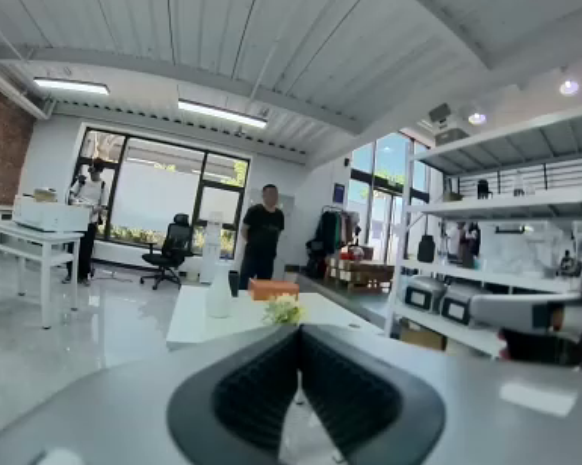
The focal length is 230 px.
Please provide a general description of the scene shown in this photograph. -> The photograph shows a bright indoor workspace with white tables, metal shelving, an office chair and large windows. Two people are standing in the background, and a clothing rack is visible near the windows. The dark jaws of a gripper appear in the foreground.
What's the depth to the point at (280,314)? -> 80 cm.
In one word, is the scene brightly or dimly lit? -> Brightly
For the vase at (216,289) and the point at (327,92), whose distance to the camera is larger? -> The point at (327,92).
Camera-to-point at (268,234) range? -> 247 cm.
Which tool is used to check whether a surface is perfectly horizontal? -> A spirit level
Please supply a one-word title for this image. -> Workspace
